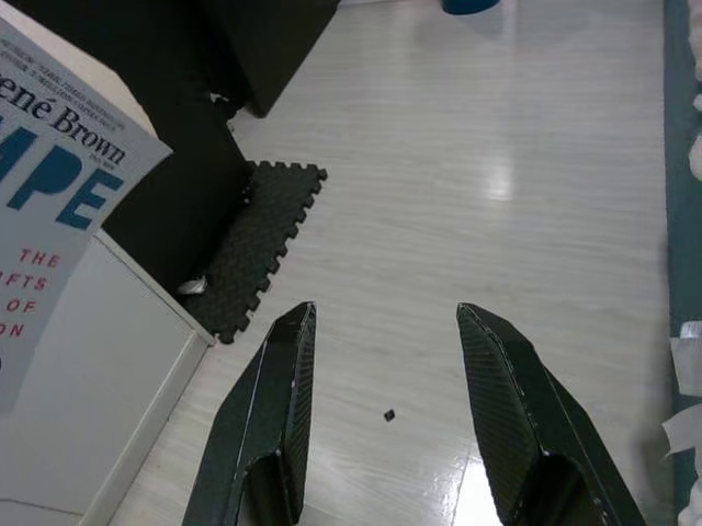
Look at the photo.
distance camera to pixel (x=312, y=258) = 108 cm
pixel (x=236, y=351) observed depth = 99 cm
pixel (x=416, y=359) observed depth = 85 cm
farther object (pixel (x=280, y=364) | pixel (x=403, y=220)) = pixel (x=403, y=220)
camera-to-pixel (x=633, y=220) distance = 91 cm
